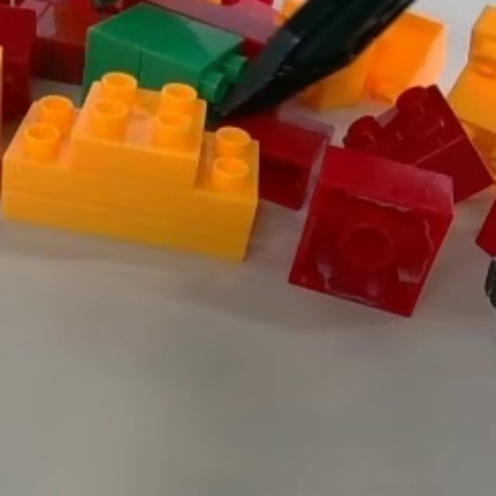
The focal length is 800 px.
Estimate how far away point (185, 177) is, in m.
0.20
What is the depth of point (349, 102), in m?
0.28
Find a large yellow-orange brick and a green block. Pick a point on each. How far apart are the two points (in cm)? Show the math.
Large yellow-orange brick: at (132, 162), depth ≈ 19.5 cm
Green block: at (160, 53), depth ≈ 22.4 cm
Difference across the image ≈ 3.4 cm
Depth difference = 22.4 − 19.5 = 2.9 cm
Total distance = √(difference across the image² + depth difference²) = √(3.4² + 2.9²) = 4.5 cm
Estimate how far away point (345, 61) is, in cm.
22.7
